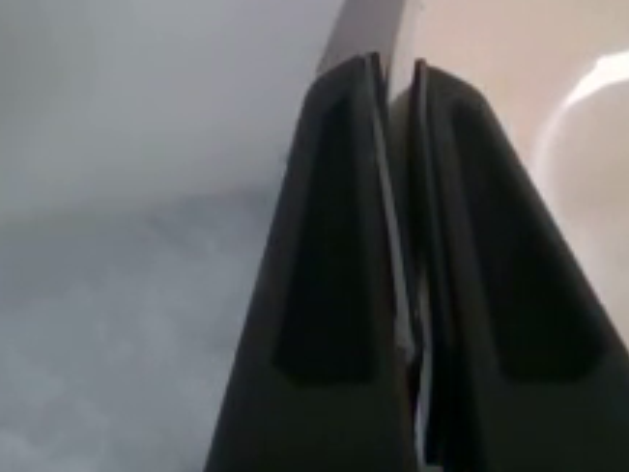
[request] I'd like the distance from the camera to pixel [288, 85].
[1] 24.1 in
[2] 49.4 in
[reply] 1
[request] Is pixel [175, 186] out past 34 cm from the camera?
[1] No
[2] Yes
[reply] 2
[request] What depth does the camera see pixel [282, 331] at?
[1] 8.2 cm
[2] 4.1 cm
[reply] 1
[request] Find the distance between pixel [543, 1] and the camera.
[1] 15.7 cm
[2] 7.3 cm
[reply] 1
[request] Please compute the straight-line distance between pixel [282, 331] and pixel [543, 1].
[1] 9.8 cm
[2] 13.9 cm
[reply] 1
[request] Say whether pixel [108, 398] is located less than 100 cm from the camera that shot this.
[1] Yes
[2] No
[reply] 1
